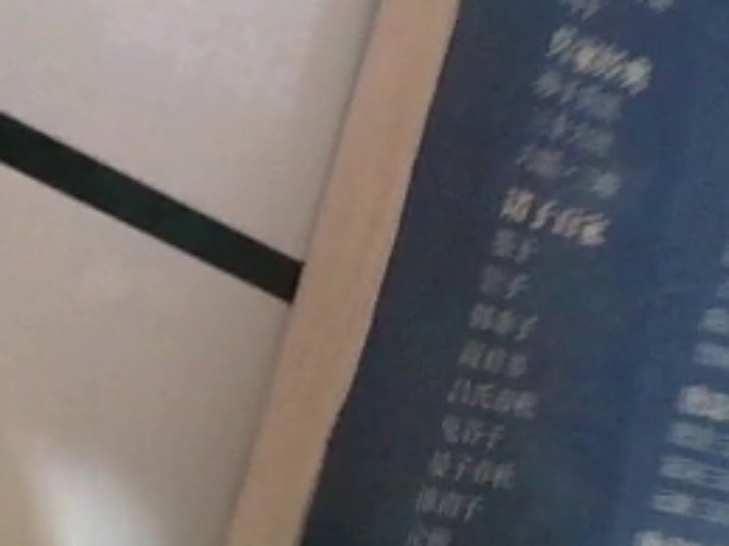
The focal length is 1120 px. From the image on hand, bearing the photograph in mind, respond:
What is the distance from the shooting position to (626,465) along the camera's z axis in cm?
11.2

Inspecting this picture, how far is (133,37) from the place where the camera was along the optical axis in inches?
3.79

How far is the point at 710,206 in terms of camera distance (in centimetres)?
11.2

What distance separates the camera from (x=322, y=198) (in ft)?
0.344

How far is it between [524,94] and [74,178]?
0.137 ft

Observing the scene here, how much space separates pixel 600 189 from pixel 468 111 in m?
0.015

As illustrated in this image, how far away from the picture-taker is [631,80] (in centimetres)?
10.8

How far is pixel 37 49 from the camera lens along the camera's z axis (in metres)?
0.093

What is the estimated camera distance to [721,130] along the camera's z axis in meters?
0.112

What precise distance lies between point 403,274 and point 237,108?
2.1 cm

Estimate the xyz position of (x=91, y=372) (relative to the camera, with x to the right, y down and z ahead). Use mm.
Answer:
(-25, 9, 99)

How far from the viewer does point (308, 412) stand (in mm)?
106

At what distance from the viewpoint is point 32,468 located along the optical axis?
99 mm

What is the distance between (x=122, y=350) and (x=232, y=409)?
1.2 centimetres

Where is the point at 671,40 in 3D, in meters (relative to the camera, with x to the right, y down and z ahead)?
(0.029, -0.022, 0.109)

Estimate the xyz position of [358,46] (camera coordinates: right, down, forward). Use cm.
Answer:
(-0.1, -2.1, 10.4)

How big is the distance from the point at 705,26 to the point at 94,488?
0.237 feet

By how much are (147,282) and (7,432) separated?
0.060 ft
